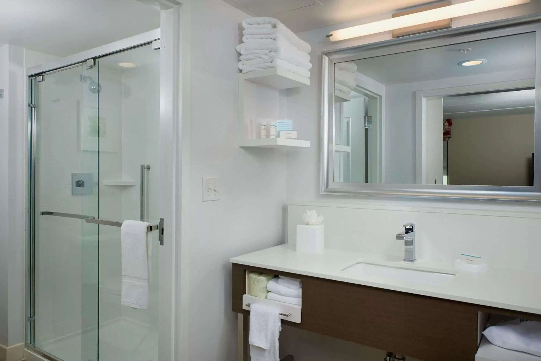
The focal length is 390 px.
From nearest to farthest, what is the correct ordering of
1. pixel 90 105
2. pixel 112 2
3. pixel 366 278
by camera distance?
1. pixel 366 278
2. pixel 112 2
3. pixel 90 105

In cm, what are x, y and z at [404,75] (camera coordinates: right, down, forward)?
(68, -53, 199)

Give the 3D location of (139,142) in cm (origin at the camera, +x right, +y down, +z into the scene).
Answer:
(-71, -21, 213)

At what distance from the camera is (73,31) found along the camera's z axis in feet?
7.61

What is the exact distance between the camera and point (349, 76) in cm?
217

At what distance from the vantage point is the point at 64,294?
251 centimetres

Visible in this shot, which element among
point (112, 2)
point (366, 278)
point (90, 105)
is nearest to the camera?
point (366, 278)

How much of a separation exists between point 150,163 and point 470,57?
1.66 m

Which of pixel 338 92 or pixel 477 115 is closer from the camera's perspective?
pixel 477 115

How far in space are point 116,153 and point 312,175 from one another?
1133 mm

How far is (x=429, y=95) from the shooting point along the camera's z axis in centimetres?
192

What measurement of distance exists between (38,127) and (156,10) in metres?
1.22

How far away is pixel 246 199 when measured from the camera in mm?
2100

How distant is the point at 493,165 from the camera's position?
5.73 feet

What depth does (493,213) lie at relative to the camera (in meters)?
1.73

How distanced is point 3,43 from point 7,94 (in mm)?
326

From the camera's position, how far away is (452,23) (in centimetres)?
185

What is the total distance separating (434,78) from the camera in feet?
6.25

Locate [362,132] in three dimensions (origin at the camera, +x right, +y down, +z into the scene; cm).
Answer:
(50, -26, 213)

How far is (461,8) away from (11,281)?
3.05 metres

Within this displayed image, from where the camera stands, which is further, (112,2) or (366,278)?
(112,2)

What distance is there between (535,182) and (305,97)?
124cm
